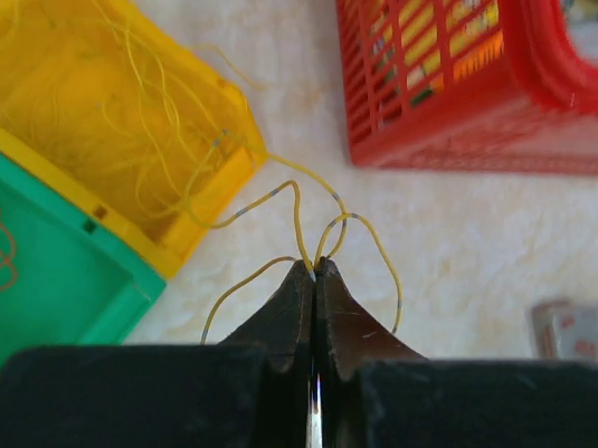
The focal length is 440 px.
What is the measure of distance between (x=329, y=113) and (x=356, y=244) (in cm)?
12.2

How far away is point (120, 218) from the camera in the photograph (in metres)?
0.250

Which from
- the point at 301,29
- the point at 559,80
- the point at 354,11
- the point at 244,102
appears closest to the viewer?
the point at 559,80

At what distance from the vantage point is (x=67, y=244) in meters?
0.307

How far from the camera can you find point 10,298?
0.291 metres

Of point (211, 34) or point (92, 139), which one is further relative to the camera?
point (211, 34)

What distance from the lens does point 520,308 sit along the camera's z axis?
0.440 meters

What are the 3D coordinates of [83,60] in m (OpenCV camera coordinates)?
(-0.162, -0.123, 0.329)

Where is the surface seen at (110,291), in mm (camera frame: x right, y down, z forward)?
(-132, 47, 311)

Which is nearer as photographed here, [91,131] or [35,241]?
[35,241]

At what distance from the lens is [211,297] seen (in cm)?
33.9

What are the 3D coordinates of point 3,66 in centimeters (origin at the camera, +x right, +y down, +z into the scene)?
(-18.4, -9.8, 27.3)

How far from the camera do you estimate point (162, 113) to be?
343mm

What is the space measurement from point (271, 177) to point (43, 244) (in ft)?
0.572

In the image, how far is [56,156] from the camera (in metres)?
0.311

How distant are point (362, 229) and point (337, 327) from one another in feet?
1.013

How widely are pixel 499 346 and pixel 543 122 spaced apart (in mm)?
264

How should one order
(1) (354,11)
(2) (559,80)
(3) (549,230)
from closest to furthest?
1. (2) (559,80)
2. (1) (354,11)
3. (3) (549,230)

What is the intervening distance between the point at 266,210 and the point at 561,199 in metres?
0.349

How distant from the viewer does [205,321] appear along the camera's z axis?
33.4 centimetres

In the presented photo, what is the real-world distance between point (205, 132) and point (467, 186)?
26.9cm

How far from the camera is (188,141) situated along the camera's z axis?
0.344m

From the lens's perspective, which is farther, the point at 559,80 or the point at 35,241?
the point at 35,241
